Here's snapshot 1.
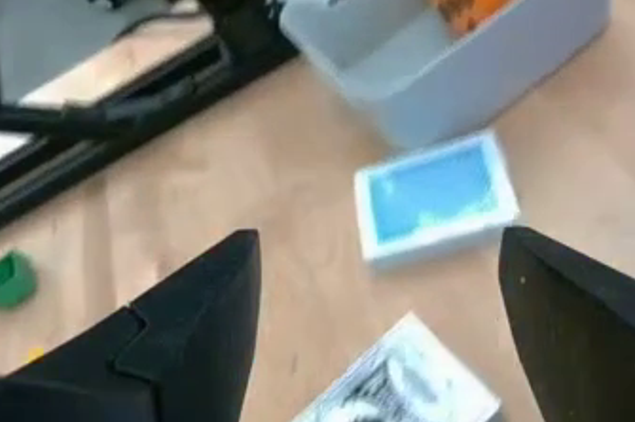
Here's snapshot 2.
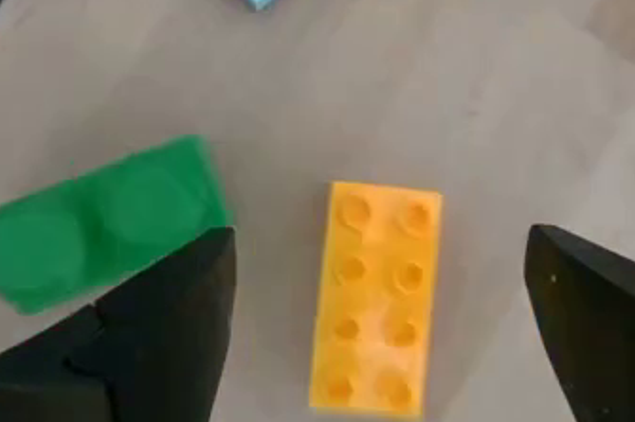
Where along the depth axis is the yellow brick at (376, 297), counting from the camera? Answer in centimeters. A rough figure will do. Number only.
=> 17
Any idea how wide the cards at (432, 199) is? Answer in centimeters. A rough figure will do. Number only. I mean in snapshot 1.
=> 9
